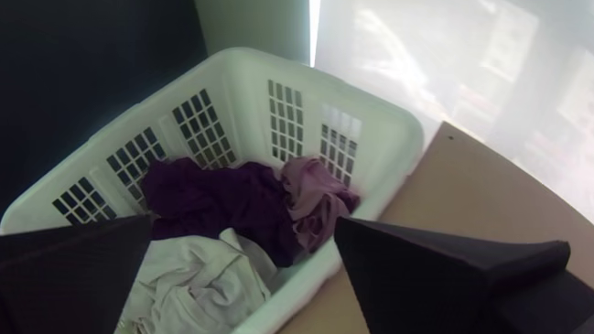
extra depth of the spot at 231,81 over the spot at 135,145	8.4 cm
camera range to the spot at 91,42	75.9 cm
estimated 3D distance, the spot at 189,99 to the spot at 91,42	54.1 cm
the spot at 402,327 compared to the spot at 19,44, nearer	the spot at 402,327
